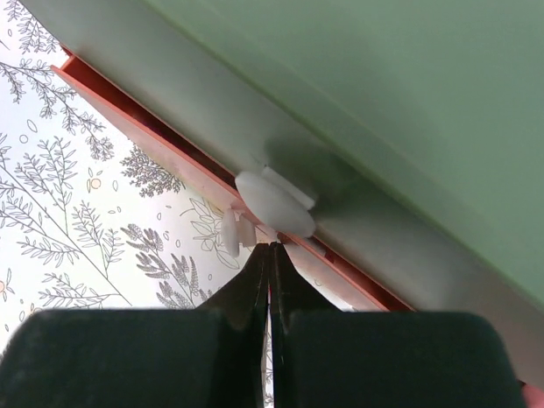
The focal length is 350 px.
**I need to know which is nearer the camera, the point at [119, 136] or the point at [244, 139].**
point at [244, 139]

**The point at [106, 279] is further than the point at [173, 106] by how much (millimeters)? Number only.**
159

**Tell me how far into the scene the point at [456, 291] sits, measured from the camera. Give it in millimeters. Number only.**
67

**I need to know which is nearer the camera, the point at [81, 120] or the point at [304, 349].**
point at [304, 349]

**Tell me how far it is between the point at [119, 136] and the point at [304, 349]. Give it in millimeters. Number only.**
267

